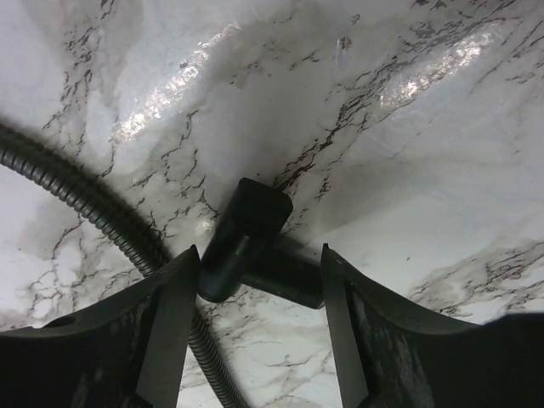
[request] hand lined up w/ the ribbed hose near (x=25, y=156) to within 5 centimetres?
[reply] no
[request] Still short of the ribbed hose near (x=25, y=156) after the jaws advance 1 centimetre straight ahead?
[reply] yes
